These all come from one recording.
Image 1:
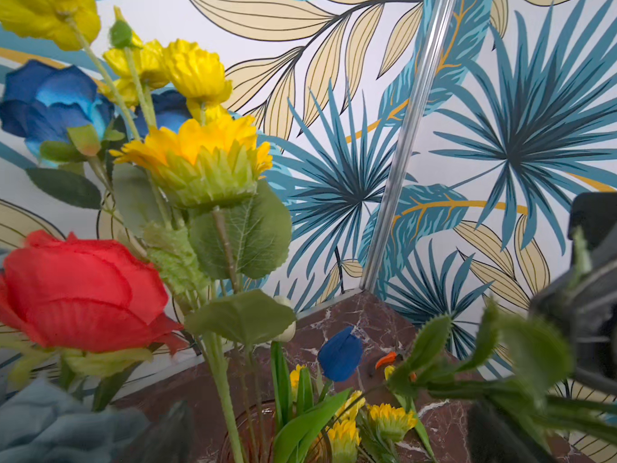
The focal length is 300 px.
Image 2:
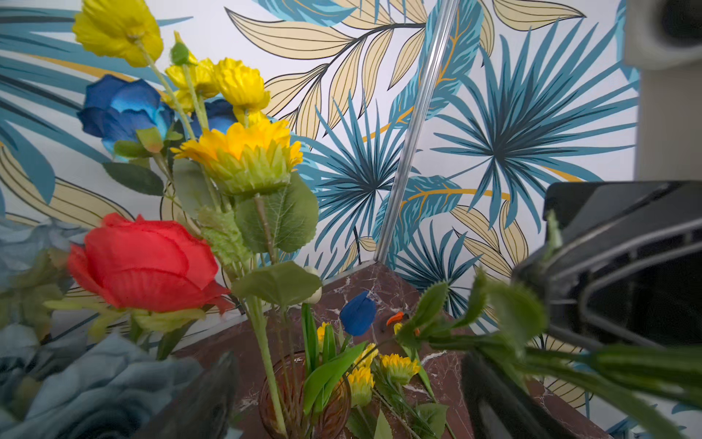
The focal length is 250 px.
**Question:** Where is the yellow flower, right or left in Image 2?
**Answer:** left

